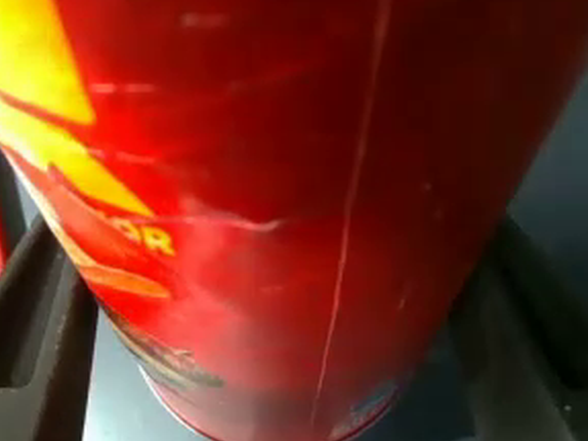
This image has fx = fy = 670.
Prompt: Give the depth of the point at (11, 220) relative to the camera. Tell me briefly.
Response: From the viewpoint of this photo, the point at (11, 220) is 21.4 cm away.

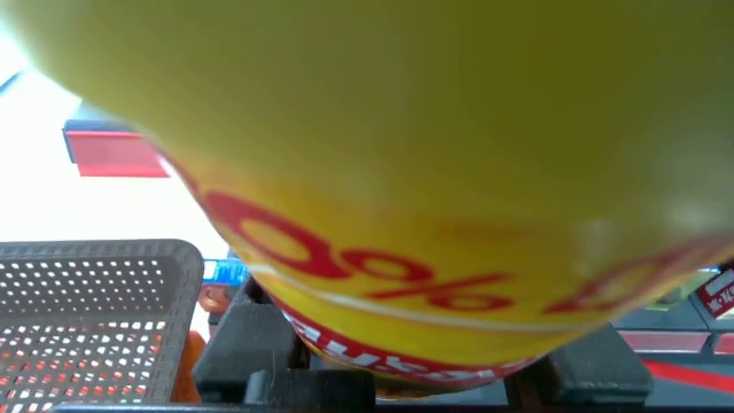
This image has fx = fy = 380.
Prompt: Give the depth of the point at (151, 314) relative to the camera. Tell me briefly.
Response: From the viewpoint of this photo, the point at (151, 314) is 31.7 cm away.

